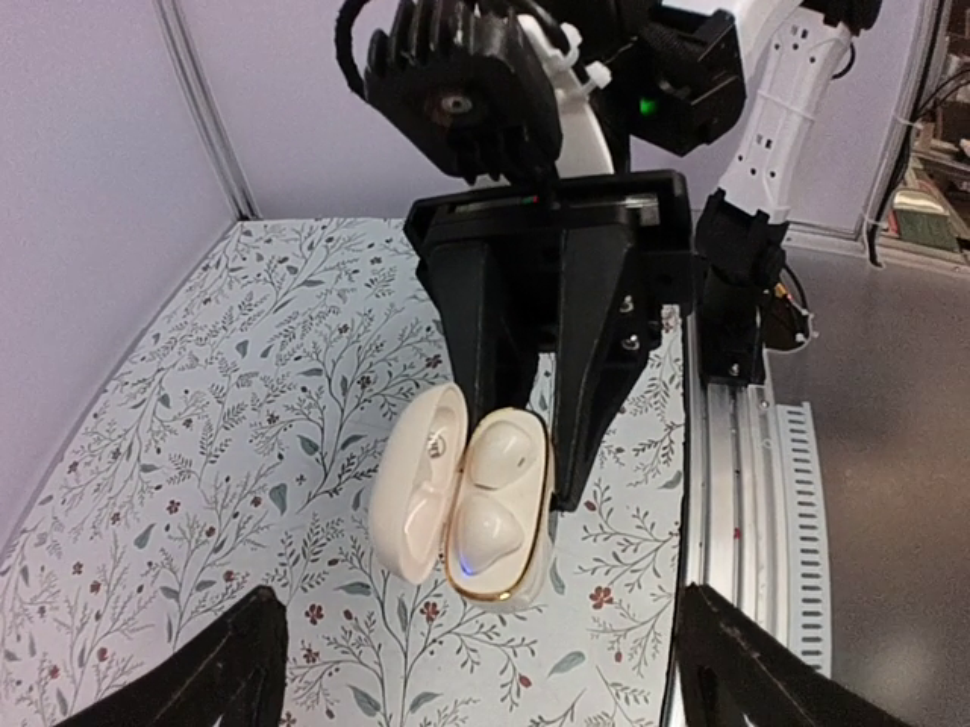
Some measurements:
how wide would u say the cream charging case near [479, 496] is
Use centimetres. Answer in a sentence.
The span of the cream charging case near [479, 496] from edge to edge is 4.2 cm.

What's the 3D distance the cream charging case near [479, 496] to the cream earbud near [490, 533] (centimetres)? Answer in a sentence.
The cream earbud near [490, 533] lies at a distance from the cream charging case near [479, 496] of about 1.1 cm.

Camera-to-lid near [416, 483] range (centimetres)? Tell me briefly.
The depth of the lid near [416, 483] is 11.5 cm.

will need to grip the cream earbud near [490, 533], how wide is it
Use centimetres. Tell me briefly.
The width of the cream earbud near [490, 533] is 1.4 cm.

